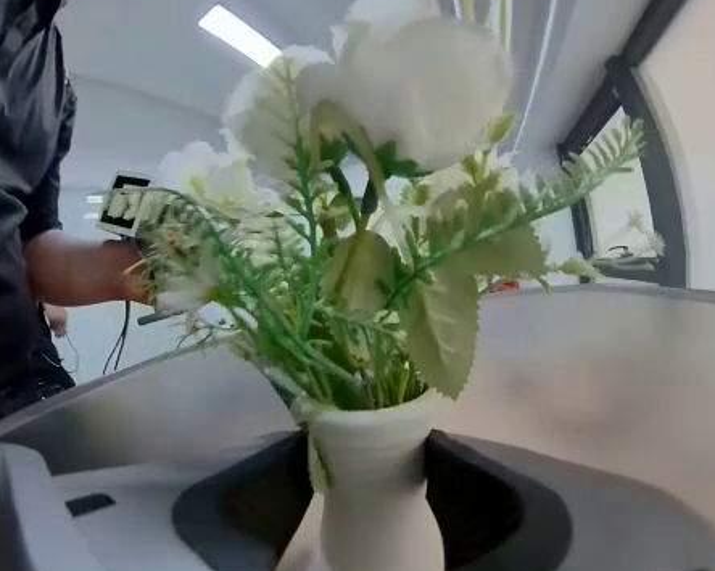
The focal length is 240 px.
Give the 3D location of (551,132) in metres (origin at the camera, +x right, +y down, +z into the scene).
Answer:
(1.183, -1.000, 1.161)

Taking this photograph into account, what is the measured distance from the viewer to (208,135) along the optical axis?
2612mm

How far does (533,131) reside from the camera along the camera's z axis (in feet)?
3.942

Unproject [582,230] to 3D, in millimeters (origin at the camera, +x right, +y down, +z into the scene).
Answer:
(1462, -405, 1243)

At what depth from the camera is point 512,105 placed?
117.6cm

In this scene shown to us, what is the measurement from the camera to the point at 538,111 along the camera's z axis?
100.2cm

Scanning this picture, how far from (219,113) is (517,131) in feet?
10.387

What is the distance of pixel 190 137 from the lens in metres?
2.470

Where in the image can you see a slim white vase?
(366, 541)

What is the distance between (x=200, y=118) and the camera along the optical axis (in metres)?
2.480

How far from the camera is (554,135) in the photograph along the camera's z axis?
1184 mm

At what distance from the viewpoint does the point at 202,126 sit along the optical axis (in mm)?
2524
